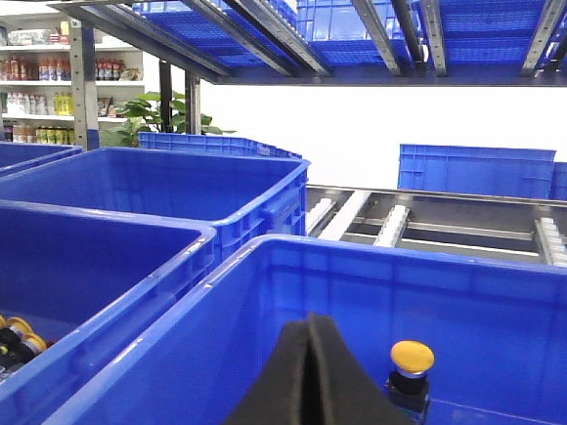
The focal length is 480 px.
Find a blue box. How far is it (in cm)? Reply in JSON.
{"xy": [90, 278], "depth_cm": 58.8}
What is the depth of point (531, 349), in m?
0.440
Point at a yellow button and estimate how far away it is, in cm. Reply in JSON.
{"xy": [412, 356], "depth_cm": 43.8}
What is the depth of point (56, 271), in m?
0.601
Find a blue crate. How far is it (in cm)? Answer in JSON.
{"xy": [465, 170], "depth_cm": 145.7}
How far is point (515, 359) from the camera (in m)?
0.449
